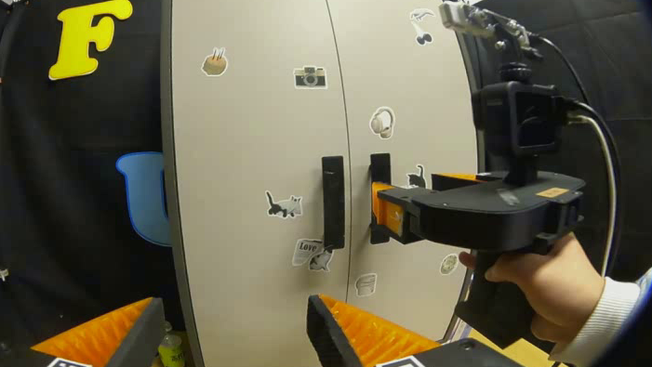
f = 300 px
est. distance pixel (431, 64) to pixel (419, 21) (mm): 94
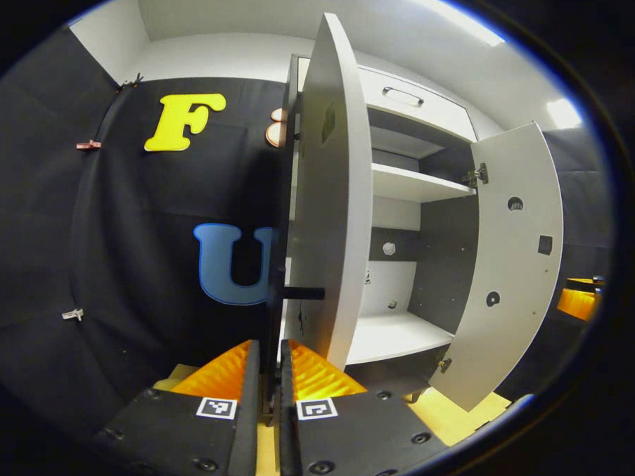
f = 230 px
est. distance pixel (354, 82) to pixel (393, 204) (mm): 661
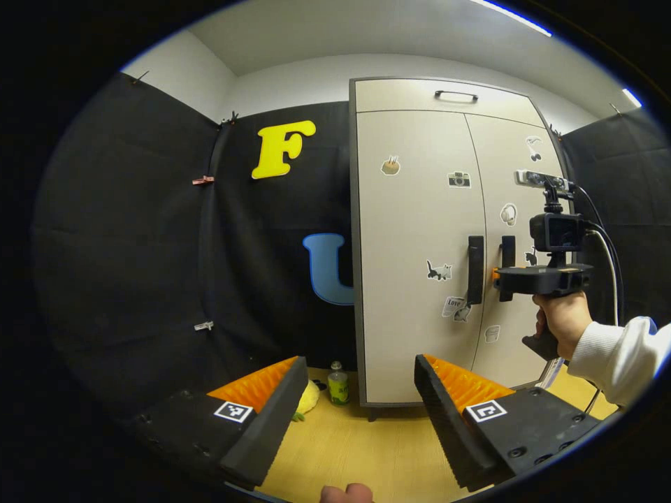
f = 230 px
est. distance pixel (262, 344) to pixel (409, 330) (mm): 758
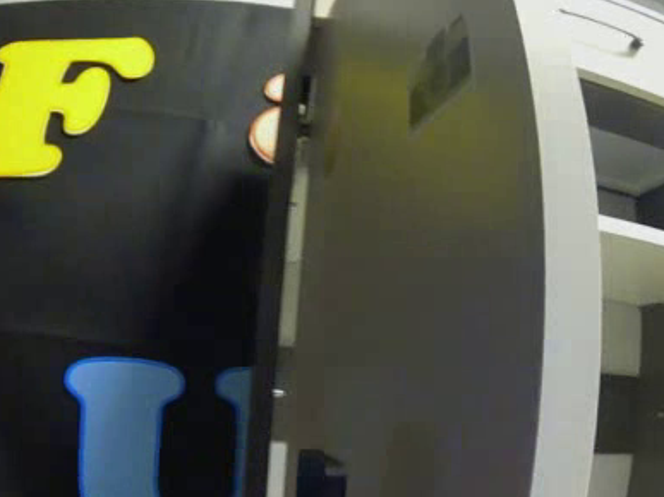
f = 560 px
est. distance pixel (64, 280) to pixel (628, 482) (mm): 850
